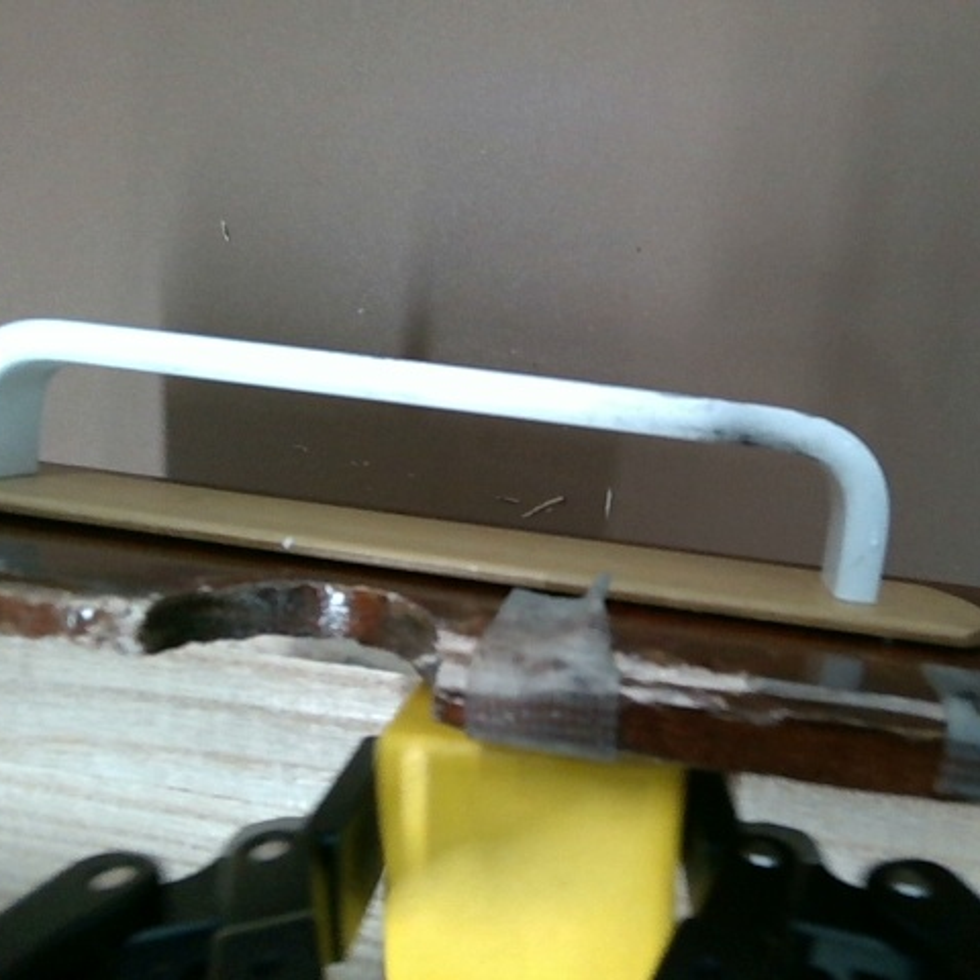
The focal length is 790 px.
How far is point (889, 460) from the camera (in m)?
0.28
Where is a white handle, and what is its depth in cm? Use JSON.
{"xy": [3, 378], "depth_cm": 14.1}
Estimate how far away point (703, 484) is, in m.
0.28
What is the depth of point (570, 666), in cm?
10.4
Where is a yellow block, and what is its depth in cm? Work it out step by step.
Pixel: (529, 858)
Edges: (382, 834), (678, 834)
Size in pixels = 678 - 382 = 296 px
Physical size: about 4.6 cm
Distance from the camera = focal length * physical size / size in pixels = 790 * 4.6 / 296 = 12.3 cm
